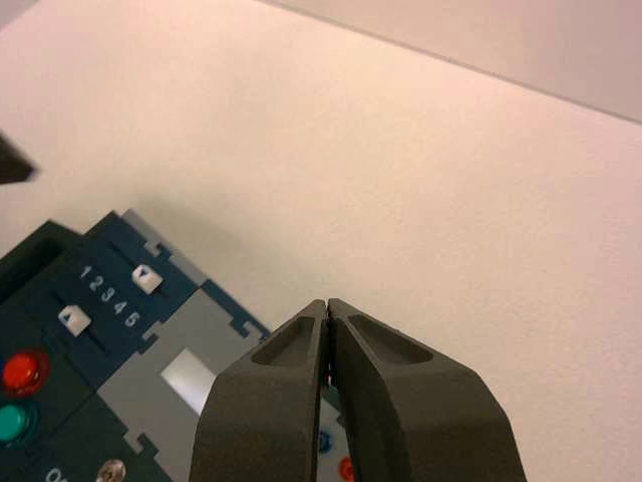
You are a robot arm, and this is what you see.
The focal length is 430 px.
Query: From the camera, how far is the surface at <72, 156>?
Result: 0.489 metres
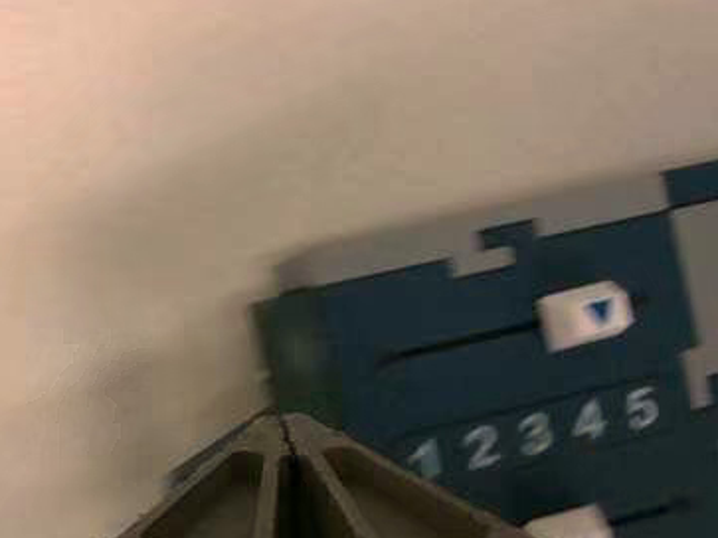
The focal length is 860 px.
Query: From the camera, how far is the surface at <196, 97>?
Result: 0.305 metres
